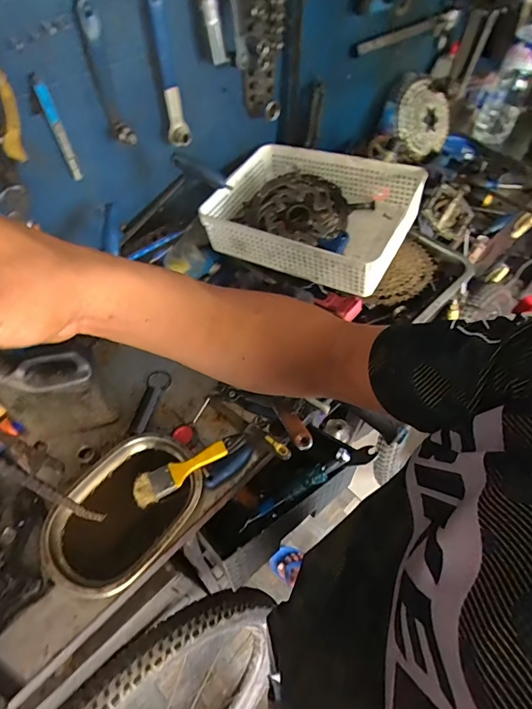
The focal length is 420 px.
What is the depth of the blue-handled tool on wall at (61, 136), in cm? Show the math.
Edges: (36, 79), (79, 181)
True span ≈ 14.5 cm
Apparent span = √((79 - 36)² + (181 - 79)²) = 111 px
Depth = focal length · true span / apparent span = 420 · 14.5 / 111 = 54.9 cm
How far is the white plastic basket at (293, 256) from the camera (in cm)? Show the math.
Edges: (227, 178), (407, 235)
True span ≈ 33.3 cm
Apparent span = √((407 - 227)² + (235 - 178)²) = 189 px
Depth = focal length · true span / apparent span = 420 · 33.3 / 189 = 74.0 cm
